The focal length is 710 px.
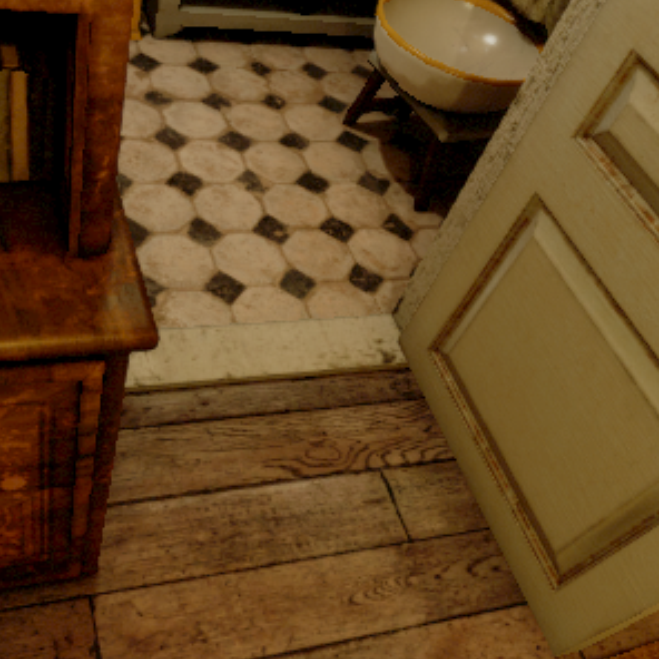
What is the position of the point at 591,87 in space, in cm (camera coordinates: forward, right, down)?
(184, 57, -53)

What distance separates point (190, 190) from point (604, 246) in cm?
159

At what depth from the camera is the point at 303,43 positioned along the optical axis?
12.7 ft

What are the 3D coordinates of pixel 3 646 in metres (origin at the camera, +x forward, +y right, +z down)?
(1.49, -0.76, 0.74)

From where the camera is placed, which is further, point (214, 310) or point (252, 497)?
point (214, 310)

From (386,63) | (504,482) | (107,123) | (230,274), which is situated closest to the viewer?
(107,123)

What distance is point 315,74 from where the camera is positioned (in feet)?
12.2

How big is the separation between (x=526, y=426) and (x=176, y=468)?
3.16ft

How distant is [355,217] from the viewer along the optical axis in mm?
3033

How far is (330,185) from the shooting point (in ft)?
10.3

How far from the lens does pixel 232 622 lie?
1724 mm

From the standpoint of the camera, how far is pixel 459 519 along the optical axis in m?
2.18

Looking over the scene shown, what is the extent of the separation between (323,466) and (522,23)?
2.10m

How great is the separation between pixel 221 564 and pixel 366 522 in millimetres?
464

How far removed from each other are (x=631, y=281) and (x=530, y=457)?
0.53m

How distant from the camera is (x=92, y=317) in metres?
1.02

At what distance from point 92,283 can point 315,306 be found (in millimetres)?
1580

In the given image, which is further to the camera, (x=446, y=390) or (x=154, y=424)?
(x=446, y=390)

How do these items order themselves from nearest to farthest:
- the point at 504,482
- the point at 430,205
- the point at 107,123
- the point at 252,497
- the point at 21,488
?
the point at 107,123, the point at 21,488, the point at 252,497, the point at 504,482, the point at 430,205

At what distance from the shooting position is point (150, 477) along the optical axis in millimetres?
1924

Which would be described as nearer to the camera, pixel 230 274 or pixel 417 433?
pixel 417 433

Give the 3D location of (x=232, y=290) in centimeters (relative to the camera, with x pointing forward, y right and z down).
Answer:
(253, -35, -13)

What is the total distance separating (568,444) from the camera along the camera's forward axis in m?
1.90
